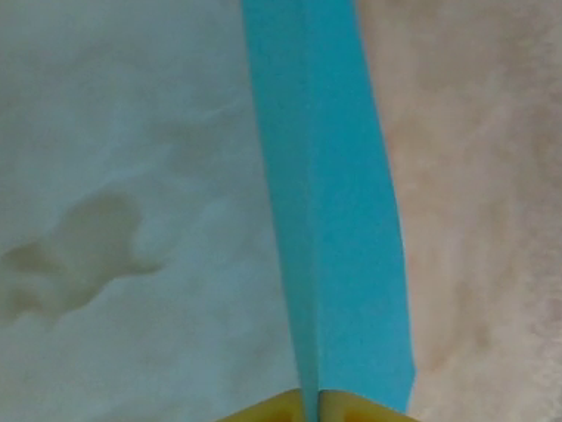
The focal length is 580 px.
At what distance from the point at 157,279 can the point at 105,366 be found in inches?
1.11

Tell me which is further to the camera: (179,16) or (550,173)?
(550,173)

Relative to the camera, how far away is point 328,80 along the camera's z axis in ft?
0.80

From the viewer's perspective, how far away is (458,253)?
1.111ft

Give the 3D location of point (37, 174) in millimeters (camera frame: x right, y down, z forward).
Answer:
(-60, -9, 147)

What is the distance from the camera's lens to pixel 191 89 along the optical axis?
18.7 cm

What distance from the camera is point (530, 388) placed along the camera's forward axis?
427mm

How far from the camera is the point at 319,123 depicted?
236 millimetres

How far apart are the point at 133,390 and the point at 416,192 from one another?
0.614 ft

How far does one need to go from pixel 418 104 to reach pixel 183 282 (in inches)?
7.22

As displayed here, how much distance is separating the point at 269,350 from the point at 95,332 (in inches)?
2.78

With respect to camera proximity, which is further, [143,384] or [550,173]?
[550,173]

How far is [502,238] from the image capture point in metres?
0.40

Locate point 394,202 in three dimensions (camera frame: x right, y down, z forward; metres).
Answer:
(0.057, -0.004, 0.287)

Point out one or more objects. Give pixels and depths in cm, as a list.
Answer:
- sheet [331,174]: 24.3 cm

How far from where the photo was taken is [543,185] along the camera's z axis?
0.48 meters

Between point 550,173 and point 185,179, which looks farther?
point 550,173

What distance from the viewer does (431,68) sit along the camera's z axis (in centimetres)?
32.3
